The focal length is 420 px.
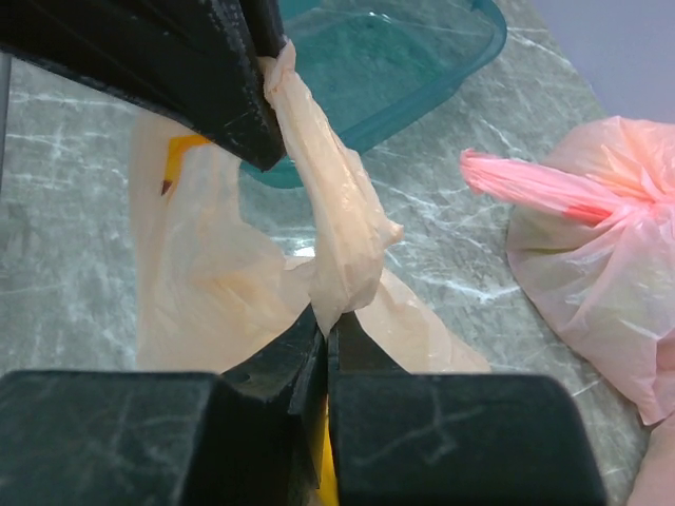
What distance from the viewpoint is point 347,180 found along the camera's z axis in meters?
0.101

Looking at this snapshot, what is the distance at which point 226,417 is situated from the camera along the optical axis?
37 mm

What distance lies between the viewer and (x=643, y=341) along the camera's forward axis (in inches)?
12.32

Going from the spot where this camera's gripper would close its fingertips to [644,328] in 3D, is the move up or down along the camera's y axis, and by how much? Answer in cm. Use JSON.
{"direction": "down", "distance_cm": 4.0}

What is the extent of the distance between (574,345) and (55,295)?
470mm

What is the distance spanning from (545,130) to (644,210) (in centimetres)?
20.7

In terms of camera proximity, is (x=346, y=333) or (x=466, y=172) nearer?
(x=346, y=333)

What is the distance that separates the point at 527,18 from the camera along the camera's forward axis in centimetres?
60.1

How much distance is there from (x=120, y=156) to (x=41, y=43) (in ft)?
1.282

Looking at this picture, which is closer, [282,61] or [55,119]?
[282,61]

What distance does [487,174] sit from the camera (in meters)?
0.346

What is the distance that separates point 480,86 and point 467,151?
8.92 inches

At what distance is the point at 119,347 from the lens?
1.166 ft

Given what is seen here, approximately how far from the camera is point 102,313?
0.366m

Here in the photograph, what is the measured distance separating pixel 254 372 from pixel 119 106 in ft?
1.618

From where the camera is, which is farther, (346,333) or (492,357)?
(492,357)

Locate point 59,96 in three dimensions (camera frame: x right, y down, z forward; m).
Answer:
(-0.326, -0.176, 0.467)

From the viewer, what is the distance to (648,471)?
314 mm

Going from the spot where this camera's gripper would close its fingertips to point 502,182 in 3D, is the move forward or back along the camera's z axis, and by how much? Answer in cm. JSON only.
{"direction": "forward", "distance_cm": 19.4}

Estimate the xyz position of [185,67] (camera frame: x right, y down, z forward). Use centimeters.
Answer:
(-3.8, -4.4, 9.8)

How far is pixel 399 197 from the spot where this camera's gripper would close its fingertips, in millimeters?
313

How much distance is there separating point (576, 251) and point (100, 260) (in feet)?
1.414

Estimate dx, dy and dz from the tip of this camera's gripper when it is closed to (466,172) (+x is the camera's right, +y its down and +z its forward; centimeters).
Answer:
(10.9, -8.6, 20.4)

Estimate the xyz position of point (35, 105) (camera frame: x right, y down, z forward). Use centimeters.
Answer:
(-34.7, -16.2, 45.8)

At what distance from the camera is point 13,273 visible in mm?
375

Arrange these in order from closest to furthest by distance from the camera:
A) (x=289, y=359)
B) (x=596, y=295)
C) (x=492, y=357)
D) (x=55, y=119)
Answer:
(x=289, y=359) < (x=596, y=295) < (x=492, y=357) < (x=55, y=119)

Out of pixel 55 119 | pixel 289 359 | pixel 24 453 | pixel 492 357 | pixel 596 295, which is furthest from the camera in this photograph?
pixel 55 119
